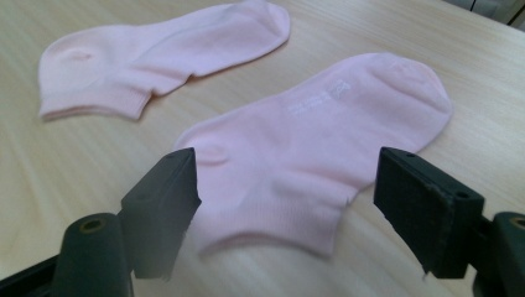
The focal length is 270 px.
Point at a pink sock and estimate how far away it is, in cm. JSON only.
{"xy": [110, 64], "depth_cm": 18.8}
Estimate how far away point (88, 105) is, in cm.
17.1
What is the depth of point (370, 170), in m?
0.15
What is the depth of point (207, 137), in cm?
16.2
